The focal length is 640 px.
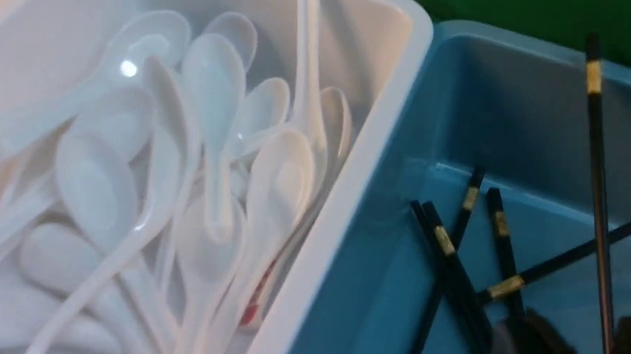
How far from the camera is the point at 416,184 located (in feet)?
1.301

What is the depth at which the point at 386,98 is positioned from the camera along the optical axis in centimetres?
31.2

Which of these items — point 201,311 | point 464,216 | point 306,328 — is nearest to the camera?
point 306,328

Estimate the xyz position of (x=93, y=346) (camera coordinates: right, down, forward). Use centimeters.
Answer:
(-11.5, 8.8, 33.6)

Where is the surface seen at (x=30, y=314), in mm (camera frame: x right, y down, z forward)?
(-148, 72, 339)

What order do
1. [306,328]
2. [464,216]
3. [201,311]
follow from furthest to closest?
[464,216] > [201,311] > [306,328]

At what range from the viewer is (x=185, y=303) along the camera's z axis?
0.343 meters

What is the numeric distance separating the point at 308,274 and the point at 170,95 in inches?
6.83

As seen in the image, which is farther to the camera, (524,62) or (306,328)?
(524,62)

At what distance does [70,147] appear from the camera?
1.191ft

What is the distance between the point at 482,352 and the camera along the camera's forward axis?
1.125 ft

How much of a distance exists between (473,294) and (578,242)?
0.092 metres

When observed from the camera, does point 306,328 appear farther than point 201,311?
No

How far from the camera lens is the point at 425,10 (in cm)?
34.5

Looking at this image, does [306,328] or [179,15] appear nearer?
[306,328]

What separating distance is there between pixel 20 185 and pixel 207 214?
108 millimetres

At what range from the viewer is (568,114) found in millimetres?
368

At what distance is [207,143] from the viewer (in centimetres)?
37.3

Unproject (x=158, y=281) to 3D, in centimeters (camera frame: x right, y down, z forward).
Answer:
(-8.3, 5.6, 34.5)

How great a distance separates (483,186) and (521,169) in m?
0.027

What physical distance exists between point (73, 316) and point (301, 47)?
192mm

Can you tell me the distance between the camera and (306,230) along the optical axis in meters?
0.354

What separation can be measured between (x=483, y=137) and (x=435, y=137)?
3.0cm
